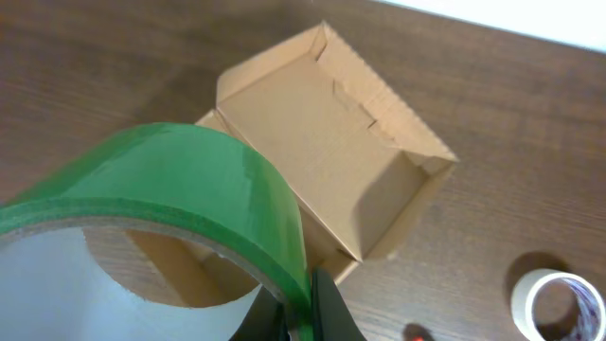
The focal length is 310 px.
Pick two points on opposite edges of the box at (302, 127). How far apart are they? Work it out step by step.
Physical span ≈ 21.5 cm
Edge pixels: (240, 63), (405, 235)
Span in pixels = √((405 - 240)² + (235 - 63)²) = 238 px
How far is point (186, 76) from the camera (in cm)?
39.6
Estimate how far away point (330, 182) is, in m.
0.297
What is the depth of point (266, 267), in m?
0.072
